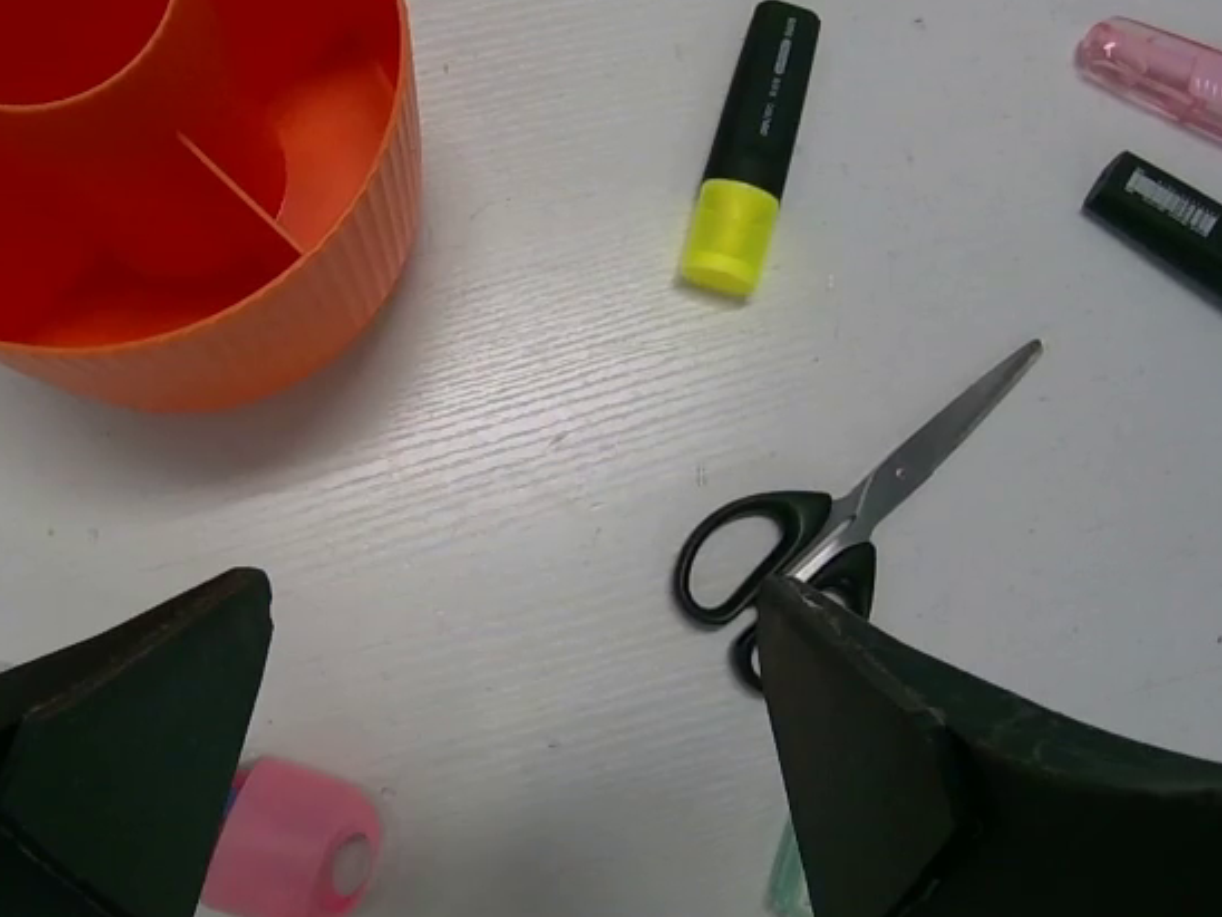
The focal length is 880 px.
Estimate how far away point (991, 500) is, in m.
0.296
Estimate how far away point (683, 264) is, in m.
0.290
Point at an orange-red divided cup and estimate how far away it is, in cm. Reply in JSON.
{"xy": [134, 161], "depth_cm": 20.1}
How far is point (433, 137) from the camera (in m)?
0.300
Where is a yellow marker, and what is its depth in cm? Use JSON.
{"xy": [732, 221], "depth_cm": 28.6}
